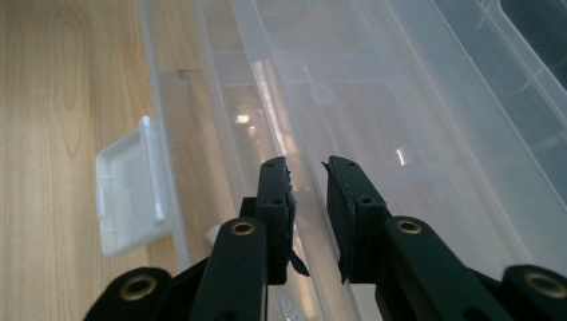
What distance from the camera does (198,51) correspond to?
325 millimetres

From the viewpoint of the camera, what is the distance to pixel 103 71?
278 millimetres

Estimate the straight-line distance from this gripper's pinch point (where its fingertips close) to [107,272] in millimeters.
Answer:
181

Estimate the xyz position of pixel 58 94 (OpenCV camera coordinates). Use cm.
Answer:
(-19.8, -5.9, 25.5)

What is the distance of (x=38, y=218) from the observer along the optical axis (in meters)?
0.209

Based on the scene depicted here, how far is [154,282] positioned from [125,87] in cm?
27.1

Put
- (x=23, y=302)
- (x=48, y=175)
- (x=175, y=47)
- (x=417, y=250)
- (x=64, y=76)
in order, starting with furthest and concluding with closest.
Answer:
(x=175, y=47)
(x=64, y=76)
(x=48, y=175)
(x=23, y=302)
(x=417, y=250)

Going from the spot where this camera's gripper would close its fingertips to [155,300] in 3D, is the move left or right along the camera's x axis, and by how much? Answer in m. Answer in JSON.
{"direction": "left", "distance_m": 0.032}

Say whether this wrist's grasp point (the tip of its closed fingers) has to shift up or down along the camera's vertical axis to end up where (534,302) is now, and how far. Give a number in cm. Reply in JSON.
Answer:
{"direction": "down", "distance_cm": 1.8}

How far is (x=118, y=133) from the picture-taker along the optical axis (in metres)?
0.256

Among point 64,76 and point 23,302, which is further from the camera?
point 64,76

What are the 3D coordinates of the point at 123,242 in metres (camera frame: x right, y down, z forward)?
(-0.091, 0.047, 0.165)

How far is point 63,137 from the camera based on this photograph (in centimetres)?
24.0

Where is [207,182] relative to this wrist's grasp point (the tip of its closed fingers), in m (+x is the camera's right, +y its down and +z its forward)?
(-0.076, 0.013, 0.149)

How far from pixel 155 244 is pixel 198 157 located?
0.084m

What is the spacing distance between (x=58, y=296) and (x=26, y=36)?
238 mm

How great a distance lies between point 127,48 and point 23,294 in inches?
9.09

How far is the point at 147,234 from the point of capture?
6.08 inches

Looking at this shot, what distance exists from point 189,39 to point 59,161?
18.4 centimetres

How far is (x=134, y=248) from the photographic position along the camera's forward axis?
0.546ft

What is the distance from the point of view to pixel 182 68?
1.011 feet

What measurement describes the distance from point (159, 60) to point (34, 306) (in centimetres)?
23.3

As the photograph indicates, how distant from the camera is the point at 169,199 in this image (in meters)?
0.149

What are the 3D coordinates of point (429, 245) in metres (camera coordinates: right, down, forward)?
(0.032, 0.018, 0.062)

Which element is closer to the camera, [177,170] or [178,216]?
[178,216]

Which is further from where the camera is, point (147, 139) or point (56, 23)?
point (56, 23)

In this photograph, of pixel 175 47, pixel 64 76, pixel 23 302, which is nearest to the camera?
pixel 23 302
